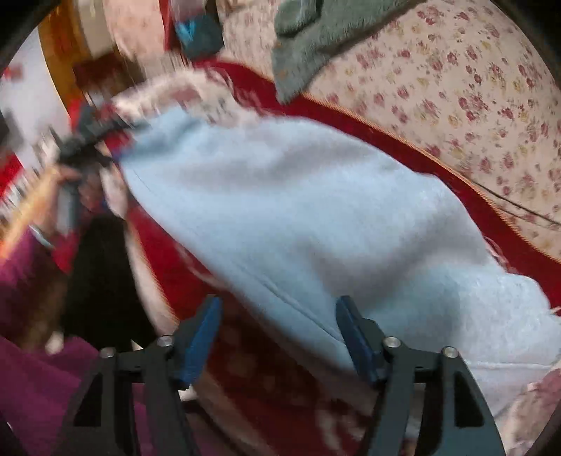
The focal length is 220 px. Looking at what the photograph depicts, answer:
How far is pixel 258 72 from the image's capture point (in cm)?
51.4

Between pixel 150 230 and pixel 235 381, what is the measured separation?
0.734ft

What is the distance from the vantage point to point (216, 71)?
51.2 centimetres

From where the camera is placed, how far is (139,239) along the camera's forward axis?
10.26 inches

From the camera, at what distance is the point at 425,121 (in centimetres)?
29.7

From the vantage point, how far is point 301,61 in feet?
1.28

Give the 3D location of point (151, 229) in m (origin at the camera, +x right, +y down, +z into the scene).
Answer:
(-0.176, -0.016, 0.264)

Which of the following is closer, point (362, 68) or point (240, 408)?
point (240, 408)

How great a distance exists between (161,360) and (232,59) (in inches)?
35.11

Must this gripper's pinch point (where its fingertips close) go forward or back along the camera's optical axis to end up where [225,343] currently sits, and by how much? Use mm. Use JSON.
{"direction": "forward", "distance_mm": 49}

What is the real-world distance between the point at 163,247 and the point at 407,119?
482mm

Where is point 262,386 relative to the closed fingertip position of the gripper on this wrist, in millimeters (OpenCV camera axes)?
(-14, 88, 25)

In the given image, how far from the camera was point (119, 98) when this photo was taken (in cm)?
48.2

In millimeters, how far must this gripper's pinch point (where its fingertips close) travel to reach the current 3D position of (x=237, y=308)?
83

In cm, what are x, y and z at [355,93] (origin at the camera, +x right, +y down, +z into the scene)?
(17.5, -33.1, 37.3)

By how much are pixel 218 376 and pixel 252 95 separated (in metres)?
0.65

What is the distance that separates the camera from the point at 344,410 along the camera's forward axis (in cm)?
13.1

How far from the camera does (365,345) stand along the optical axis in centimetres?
7.3

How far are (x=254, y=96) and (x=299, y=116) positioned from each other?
16.8 cm

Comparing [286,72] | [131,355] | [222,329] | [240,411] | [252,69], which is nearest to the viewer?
[131,355]

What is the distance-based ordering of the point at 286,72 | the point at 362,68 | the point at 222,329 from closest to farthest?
the point at 222,329, the point at 362,68, the point at 286,72

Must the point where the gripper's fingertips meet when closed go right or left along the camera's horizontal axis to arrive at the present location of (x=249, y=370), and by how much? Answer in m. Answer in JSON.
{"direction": "left", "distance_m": 0.026}

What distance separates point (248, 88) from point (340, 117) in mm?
311

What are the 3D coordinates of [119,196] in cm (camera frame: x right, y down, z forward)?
(-32.8, -9.4, 35.2)

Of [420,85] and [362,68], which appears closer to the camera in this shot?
[420,85]

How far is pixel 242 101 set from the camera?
20.28 inches
